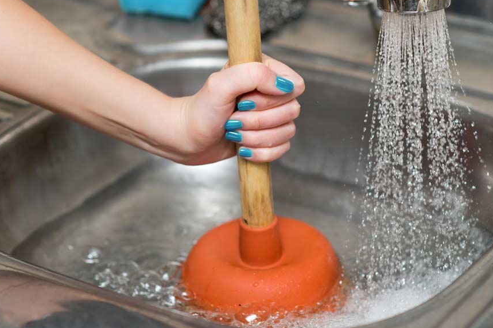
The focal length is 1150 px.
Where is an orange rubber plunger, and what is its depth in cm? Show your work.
Position in the image: (261, 266)
Endpoints: (182, 271), (338, 262)
Size in the image = sqrt((338 - 182)**2 + (271 - 262)**2) = 156 px
Physical size ~ 12.5 cm
Depth = focal length * physical size / size in the image = 1150 * 12.5 / 156 = 92.1 cm
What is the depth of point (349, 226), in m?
1.062
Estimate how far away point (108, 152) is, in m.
1.146
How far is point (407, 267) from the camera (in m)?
0.969
